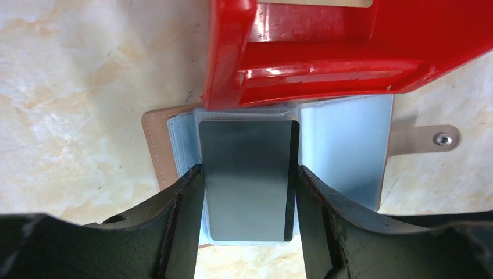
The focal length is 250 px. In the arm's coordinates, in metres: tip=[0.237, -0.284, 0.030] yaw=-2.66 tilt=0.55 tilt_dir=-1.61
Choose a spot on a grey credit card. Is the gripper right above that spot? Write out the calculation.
Grey credit card: pixel (249, 147)
Spot straight below the gripper: (250, 172)
Error right in the image ≈ -0.003 m
Error up in the image ≈ 0.018 m
Image right, in the arm's axes = (cos(yaw), sin(yaw)) = (cos(-2.66), sin(-2.66)) = (-0.886, -0.463)
Image up, in the arm's axes = (-sin(yaw), cos(yaw)) = (0.463, -0.886)
Move = error right × image right + error up × image up = -0.003 × (-0.886, -0.463) + 0.018 × (0.463, -0.886) = (0.011, -0.015) m
New position = tip + move = (0.237, -0.284) + (0.011, -0.015) = (0.248, -0.299) m
Distance to move = √(0.011² + (-0.015)²) = 0.019 m
Lined up (within 0.02 m)? 0.019 < 0.02, so yes
